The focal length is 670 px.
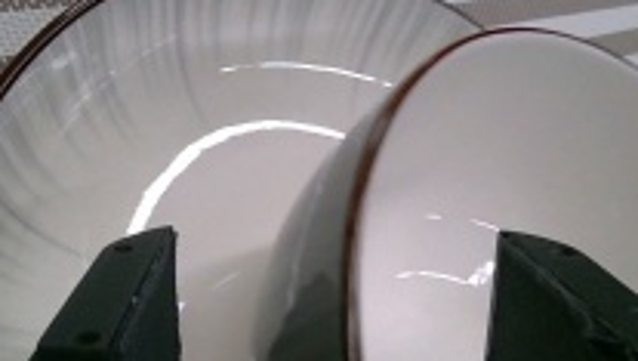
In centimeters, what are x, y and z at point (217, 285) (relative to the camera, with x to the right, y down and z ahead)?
(-2.3, 2.3, 14.6)

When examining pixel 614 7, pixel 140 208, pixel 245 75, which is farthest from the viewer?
pixel 614 7

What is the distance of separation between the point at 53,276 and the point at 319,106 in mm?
81

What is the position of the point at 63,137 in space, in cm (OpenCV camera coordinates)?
(-4.9, -0.8, 12.6)

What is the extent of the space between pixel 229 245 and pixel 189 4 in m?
0.05

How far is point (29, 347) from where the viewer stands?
11.3 cm

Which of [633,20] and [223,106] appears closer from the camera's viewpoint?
[223,106]

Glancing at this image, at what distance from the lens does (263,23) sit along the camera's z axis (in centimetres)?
16.2

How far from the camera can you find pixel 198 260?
14.5 cm

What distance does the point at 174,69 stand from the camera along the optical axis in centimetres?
14.9

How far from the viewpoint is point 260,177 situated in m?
0.16

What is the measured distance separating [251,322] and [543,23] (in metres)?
0.18

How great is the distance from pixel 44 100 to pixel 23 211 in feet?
0.07

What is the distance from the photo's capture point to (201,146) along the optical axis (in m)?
0.15

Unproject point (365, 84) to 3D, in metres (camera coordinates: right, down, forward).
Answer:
(0.012, -0.025, 0.182)

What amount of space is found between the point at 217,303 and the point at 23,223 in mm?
46

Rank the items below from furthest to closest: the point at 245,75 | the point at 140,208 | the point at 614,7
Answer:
the point at 614,7 → the point at 245,75 → the point at 140,208

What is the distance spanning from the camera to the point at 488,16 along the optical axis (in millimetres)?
251

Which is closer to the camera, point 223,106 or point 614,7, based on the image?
point 223,106

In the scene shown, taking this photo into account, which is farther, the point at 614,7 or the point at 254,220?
the point at 614,7

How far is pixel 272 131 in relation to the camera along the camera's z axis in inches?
6.52

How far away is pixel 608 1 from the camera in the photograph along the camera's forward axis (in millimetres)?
302

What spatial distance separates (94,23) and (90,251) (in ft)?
0.14
